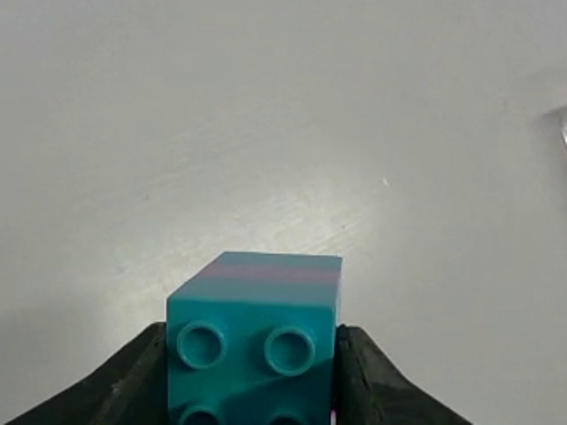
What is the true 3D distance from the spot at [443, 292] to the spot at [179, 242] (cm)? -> Around 19.8 cm.
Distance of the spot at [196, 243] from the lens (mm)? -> Estimated at 439 mm.
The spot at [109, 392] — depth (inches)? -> About 4.0 in.
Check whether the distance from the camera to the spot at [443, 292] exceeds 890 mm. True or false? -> False
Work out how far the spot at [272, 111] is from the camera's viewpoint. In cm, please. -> Estimated at 47.4 cm.
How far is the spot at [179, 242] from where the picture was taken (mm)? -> Roughly 436 mm from the viewpoint.
